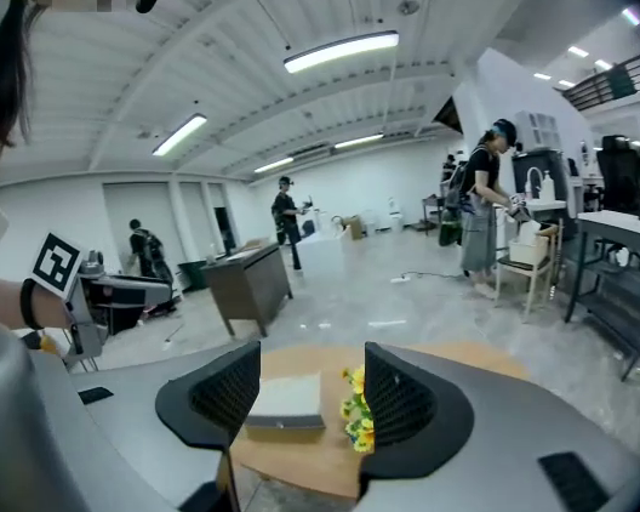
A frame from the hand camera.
1. How far is the box at pixel <287, 404> located from the surface at <333, 194>? (Unit: meters) Digits only.
5.58
2. Distance of the surface at <178, 231> from the lens? (Unit: meters) Digits only.
3.62
3. Guess how far the box at pixel <287, 404> is from the lens. (Unit: meters) Digits only.
0.41
4. Given the surface at <184, 326> and the surface at <333, 194>, return the one closer to the camera.
surface at <184, 326>
5. Quick one: depth of the surface at <244, 279>? (Unit: meters) Digits only.
1.43
6. What's the depth to the surface at <256, 129>? (Unit: meters) Digits only.
3.11
7. The surface at <361, 181> is how far from the camera? (Unit: meters) Digits only.
5.17
8. Find the depth of the surface at <427, 152>. (Unit: meters) Digits only.
4.50
